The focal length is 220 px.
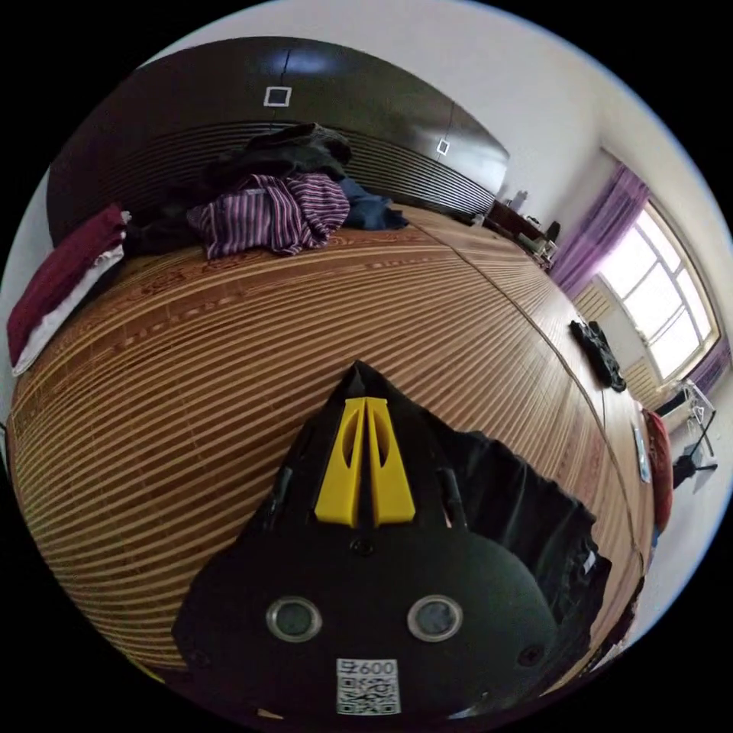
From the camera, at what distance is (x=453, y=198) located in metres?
0.904

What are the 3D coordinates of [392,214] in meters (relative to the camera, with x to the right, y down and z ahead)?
(0.082, -0.457, 0.518)

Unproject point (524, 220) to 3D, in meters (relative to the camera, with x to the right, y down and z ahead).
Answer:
(1.265, -1.216, 1.153)

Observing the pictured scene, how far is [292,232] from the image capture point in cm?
32.0

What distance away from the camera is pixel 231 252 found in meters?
0.291

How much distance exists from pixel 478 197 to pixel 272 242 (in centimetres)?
144.3

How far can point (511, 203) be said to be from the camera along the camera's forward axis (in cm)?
120.2

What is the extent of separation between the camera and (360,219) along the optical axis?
0.446 meters

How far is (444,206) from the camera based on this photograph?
3.024 ft

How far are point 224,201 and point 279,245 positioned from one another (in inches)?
5.04

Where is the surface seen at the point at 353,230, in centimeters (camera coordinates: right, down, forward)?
(-2.5, -34.5, 45.0)

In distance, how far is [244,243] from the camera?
0.959 feet

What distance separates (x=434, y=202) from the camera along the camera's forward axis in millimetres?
871

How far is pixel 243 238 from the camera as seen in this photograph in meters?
0.286

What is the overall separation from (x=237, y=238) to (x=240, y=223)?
0.027 m
